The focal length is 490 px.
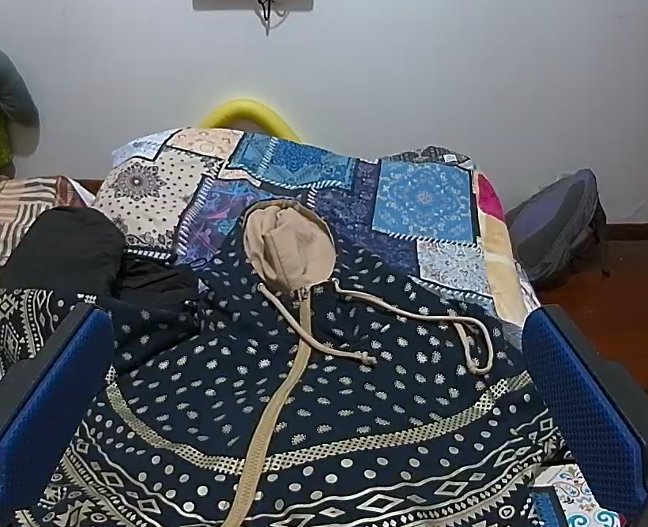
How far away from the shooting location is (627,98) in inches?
61.56

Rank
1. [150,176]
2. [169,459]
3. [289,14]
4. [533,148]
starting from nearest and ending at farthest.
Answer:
1. [169,459]
2. [150,176]
3. [289,14]
4. [533,148]

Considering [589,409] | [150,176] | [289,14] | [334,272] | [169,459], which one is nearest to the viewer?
[589,409]

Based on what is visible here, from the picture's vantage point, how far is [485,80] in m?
1.555

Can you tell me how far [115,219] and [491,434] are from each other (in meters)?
0.652

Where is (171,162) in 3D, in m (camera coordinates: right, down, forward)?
(-0.287, -0.184, 0.868)

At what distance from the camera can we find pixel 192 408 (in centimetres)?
43.8

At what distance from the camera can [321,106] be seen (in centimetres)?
161.8

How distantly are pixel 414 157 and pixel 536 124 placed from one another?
91.8cm

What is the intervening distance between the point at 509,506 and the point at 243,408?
231 millimetres

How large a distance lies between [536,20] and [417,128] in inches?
23.22

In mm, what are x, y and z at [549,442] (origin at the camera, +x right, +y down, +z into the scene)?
(184, 156, 357)

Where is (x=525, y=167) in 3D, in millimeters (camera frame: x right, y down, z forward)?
(775, -345, 1725)

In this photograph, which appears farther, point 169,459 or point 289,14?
point 289,14

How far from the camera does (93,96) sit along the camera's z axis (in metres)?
1.594

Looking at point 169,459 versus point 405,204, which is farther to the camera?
point 405,204

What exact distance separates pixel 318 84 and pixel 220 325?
4.095 ft

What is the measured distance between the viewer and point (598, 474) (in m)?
0.077

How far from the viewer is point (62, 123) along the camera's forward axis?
5.397 ft

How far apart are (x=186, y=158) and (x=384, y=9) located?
955mm

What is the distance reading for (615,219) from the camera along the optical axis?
1845mm

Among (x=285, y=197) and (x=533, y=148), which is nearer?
(x=285, y=197)

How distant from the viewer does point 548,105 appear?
1.594 meters
